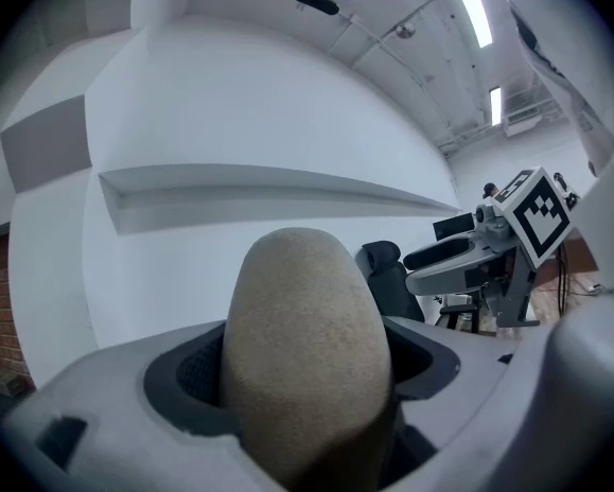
pixel (341,159) z-depth	737 mm
sensor-to-pixel (400,183) distance	1067 mm
pixel (400,238) camera distance	1225 mm
